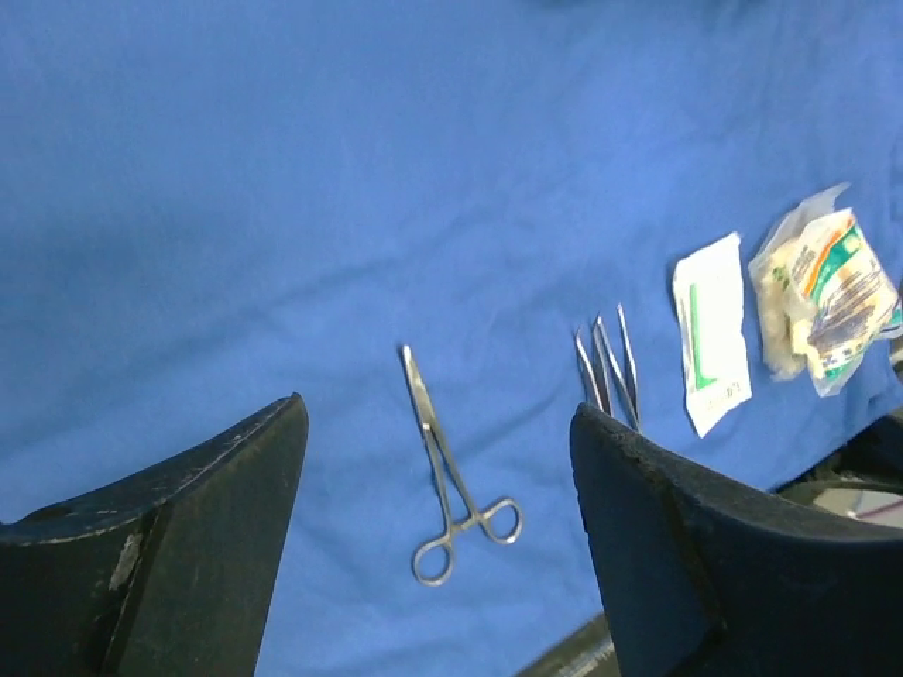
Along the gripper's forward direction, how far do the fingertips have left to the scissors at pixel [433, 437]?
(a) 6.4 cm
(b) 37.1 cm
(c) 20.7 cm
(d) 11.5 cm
(a)
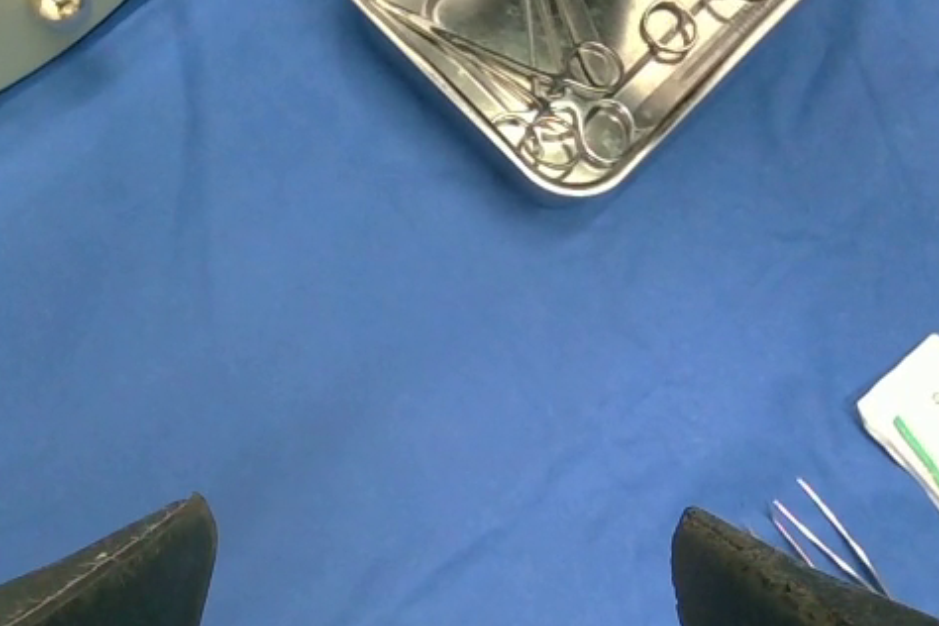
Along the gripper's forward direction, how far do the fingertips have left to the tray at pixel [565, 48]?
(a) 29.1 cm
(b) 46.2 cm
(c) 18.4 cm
(a)
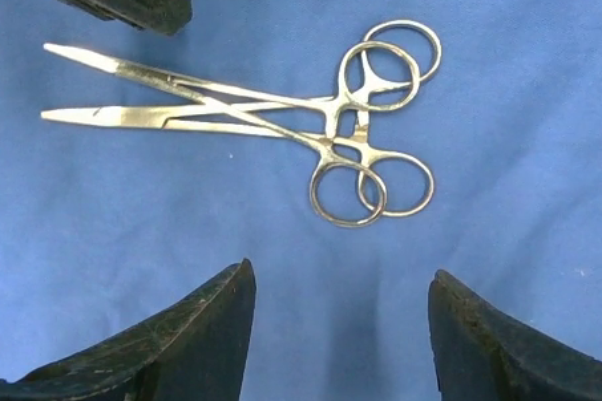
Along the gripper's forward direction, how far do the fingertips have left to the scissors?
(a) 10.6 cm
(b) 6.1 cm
(b)
